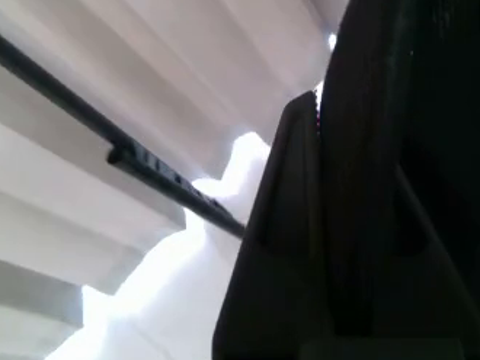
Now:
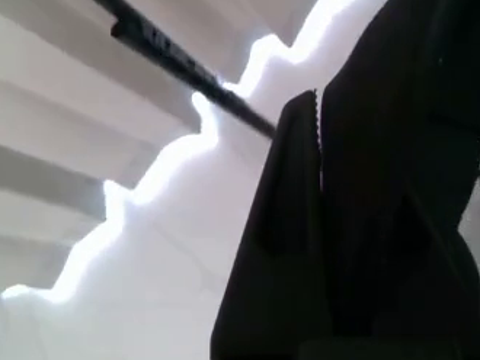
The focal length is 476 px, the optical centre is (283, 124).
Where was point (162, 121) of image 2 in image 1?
[147, 220]
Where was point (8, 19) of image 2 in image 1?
[3, 130]
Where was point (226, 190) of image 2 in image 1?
[206, 291]
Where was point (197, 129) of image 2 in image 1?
[182, 225]
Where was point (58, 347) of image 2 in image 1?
out of view
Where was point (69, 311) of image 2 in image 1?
out of view
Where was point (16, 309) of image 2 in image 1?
out of view
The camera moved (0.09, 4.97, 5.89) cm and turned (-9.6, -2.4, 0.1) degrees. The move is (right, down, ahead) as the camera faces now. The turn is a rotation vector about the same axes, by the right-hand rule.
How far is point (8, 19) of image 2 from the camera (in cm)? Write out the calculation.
Match in image 1: (3, 130)
Lens distortion: too large to triangulate
Estimated depth: about 84.3 cm
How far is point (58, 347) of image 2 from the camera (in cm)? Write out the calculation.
Match in image 1: out of view, so can't triangulate
Estimated depth: about 124.4 cm
